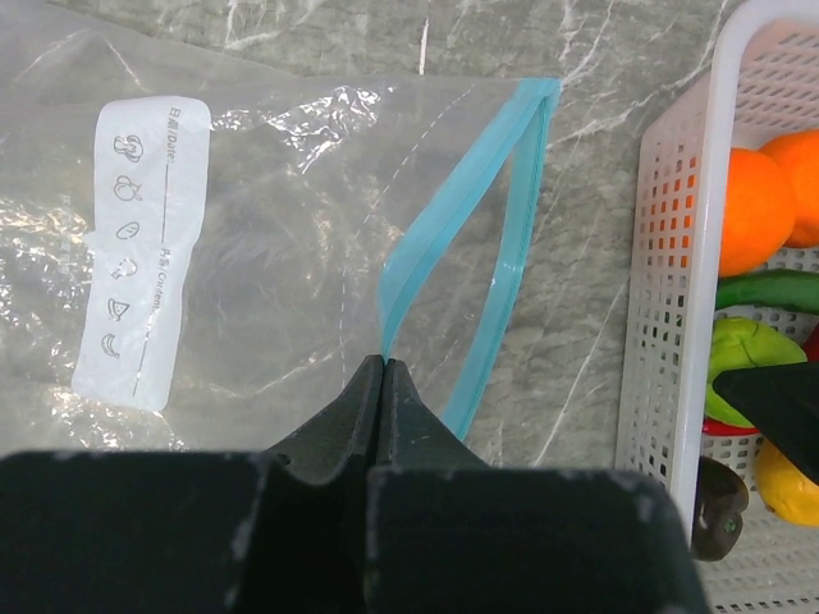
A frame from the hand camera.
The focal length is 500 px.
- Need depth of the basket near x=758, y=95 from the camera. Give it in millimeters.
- 298 millimeters, roughly.
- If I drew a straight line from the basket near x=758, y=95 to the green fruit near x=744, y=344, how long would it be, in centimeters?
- Around 15.0 centimeters, point to point.
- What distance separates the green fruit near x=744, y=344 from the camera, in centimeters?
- It's roughly 29.7 centimeters from the lens.
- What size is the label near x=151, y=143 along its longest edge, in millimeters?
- 170 millimeters.
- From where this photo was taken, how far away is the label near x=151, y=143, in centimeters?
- The label near x=151, y=143 sits about 26.8 centimeters away.
